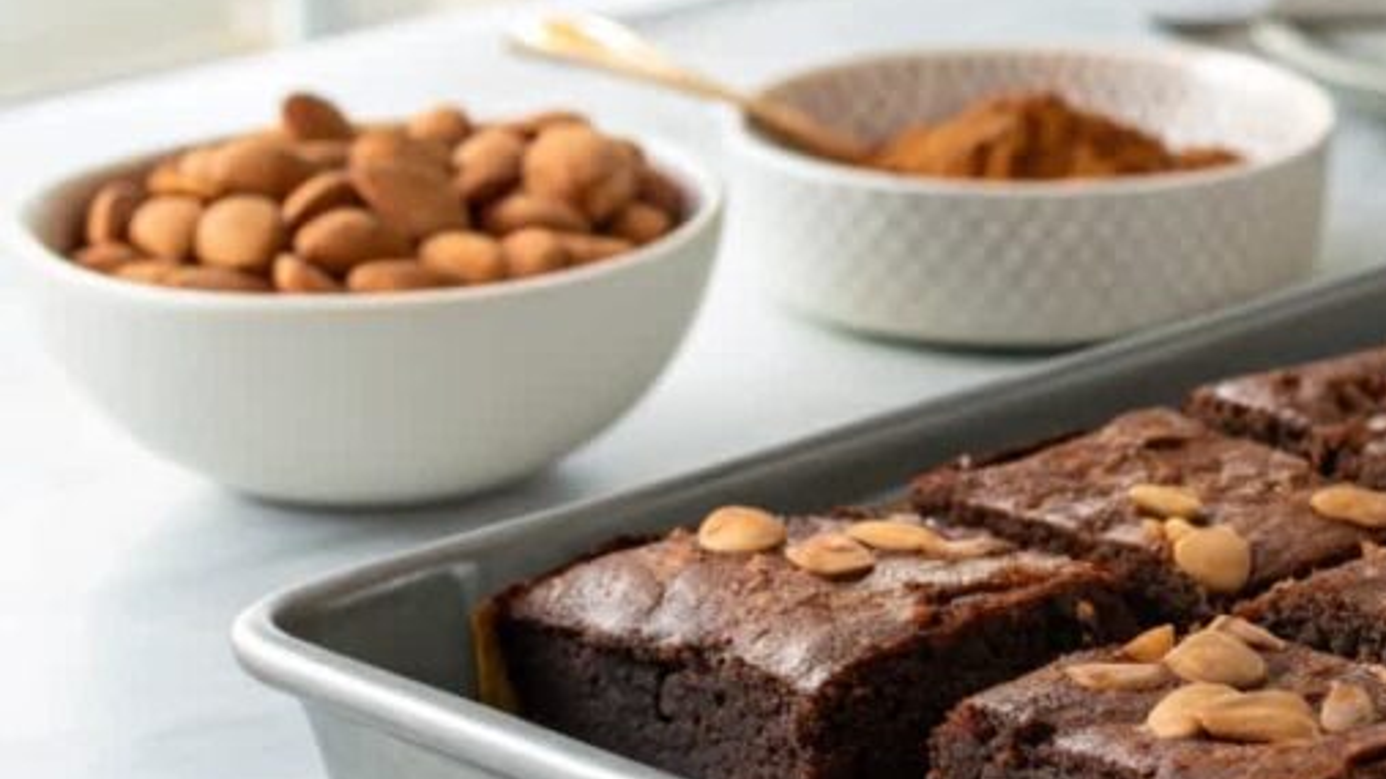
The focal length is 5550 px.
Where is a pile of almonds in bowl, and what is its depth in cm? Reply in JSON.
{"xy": [375, 206], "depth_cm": 99.7}
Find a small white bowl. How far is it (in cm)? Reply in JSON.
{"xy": [1040, 225], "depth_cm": 108.0}
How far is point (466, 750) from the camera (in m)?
0.824
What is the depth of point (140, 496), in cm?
102.0
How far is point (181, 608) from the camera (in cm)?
96.5
